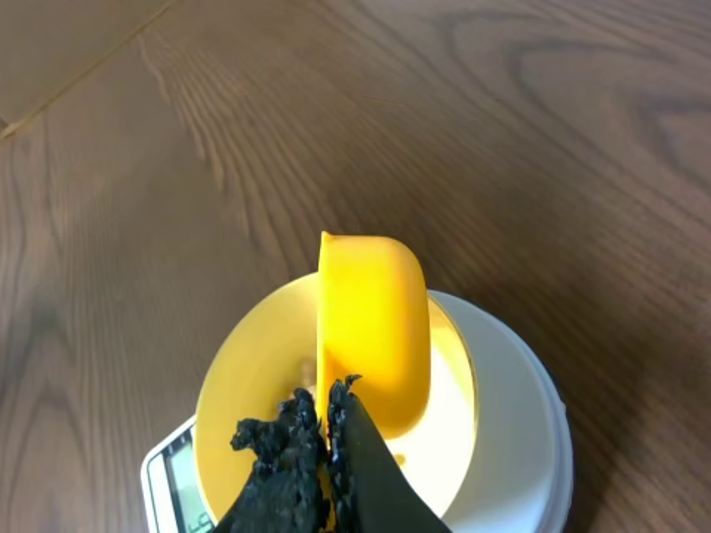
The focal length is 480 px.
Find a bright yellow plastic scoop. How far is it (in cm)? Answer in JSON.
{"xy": [374, 335], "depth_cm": 12.6}
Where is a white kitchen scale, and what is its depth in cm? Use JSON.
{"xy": [514, 495], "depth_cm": 17.8}
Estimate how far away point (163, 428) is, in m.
0.319
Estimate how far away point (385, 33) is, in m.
0.455
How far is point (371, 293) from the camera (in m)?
0.130
